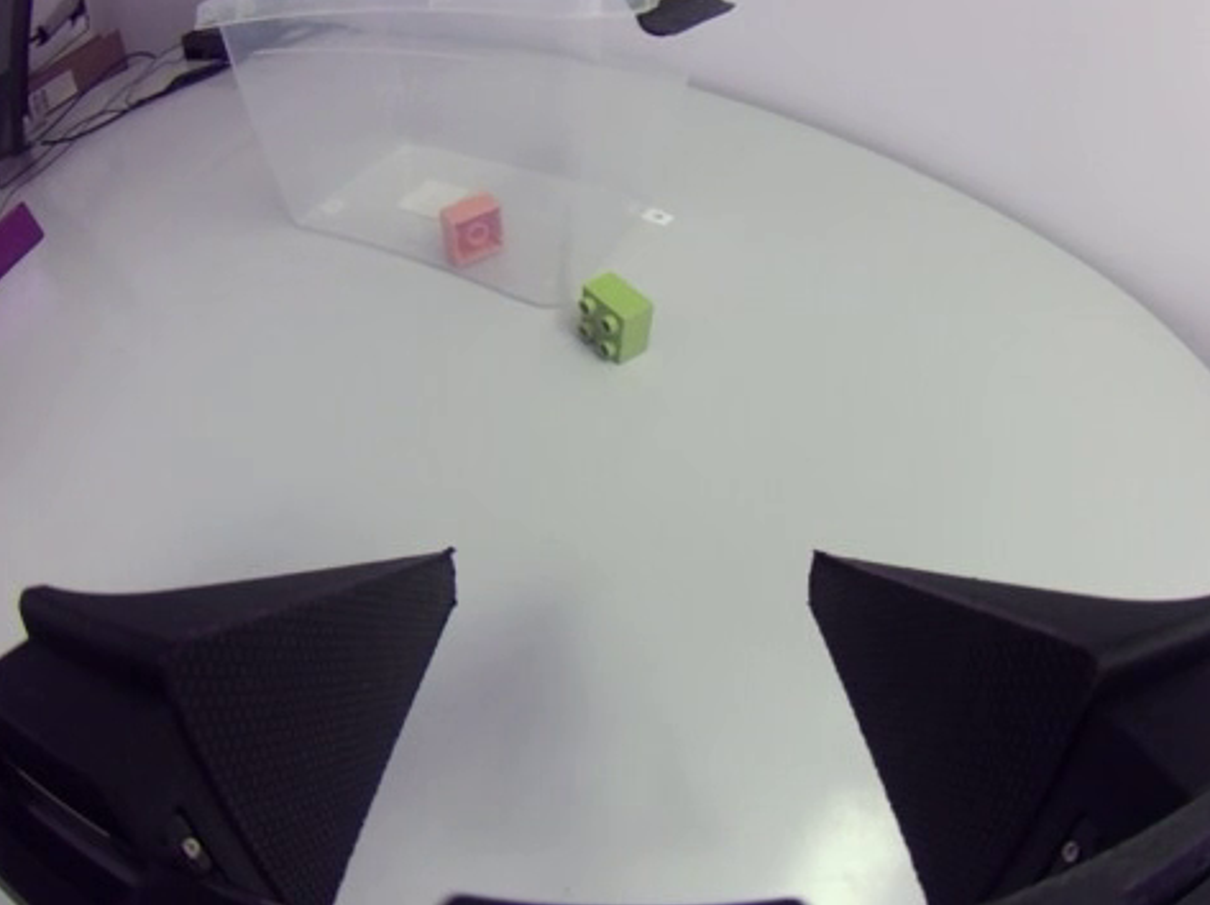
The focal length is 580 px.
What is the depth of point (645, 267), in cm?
33.9
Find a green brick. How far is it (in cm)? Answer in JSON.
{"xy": [615, 318], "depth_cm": 26.9}
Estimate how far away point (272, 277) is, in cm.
31.1
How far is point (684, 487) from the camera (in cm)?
24.8
